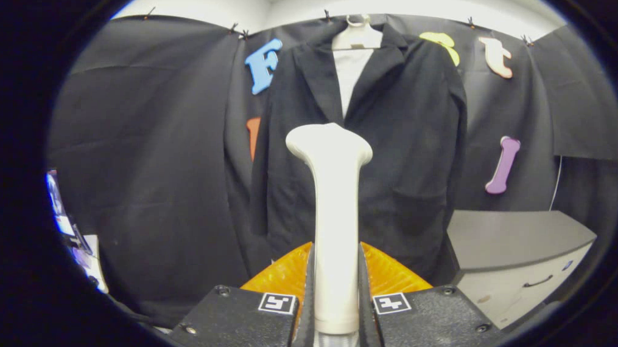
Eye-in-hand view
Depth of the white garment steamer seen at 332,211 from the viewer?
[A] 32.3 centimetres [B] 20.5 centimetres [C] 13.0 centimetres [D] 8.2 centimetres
C
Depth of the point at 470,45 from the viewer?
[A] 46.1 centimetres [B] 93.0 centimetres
A
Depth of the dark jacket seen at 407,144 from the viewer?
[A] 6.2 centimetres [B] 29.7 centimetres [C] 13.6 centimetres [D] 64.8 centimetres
B
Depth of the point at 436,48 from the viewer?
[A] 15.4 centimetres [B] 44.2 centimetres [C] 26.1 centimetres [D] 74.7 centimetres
C
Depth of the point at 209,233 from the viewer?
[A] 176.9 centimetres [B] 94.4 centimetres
B
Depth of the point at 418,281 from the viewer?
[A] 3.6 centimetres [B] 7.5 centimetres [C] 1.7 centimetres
B
